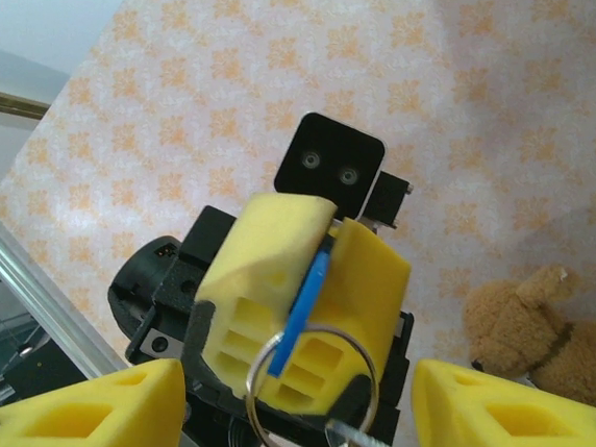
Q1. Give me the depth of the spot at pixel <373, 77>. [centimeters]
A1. Roughly 60.5 cm.

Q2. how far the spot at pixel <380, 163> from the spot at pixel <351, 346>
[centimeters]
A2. Roughly 10.4 cm.

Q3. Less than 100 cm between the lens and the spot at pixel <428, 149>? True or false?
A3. True

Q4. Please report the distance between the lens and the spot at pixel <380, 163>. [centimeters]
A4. It's roughly 18.1 cm from the lens.

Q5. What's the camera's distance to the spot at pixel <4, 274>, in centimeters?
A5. Roughly 75.4 cm.

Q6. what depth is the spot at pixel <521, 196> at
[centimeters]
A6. The camera is 57.2 cm from the spot at pixel <521, 196>.

